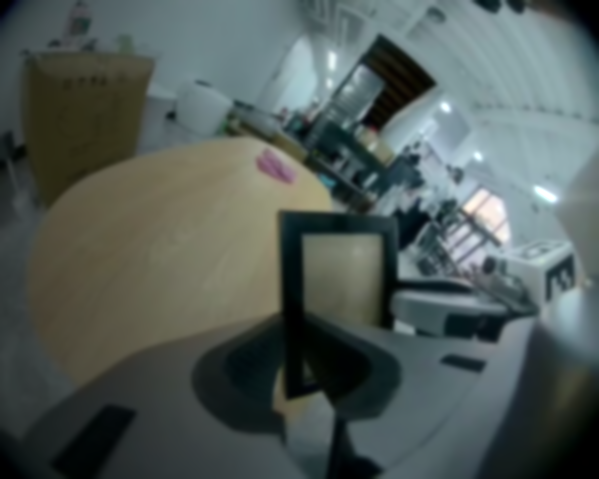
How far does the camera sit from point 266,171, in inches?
19.3
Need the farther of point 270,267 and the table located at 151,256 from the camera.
point 270,267
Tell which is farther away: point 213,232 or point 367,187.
point 367,187
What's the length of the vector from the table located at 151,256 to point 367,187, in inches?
96.2
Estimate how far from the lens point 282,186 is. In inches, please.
19.3
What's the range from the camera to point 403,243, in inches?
77.1
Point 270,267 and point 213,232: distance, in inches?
4.2
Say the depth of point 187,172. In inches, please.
10.8
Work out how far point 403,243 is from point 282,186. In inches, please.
81.9
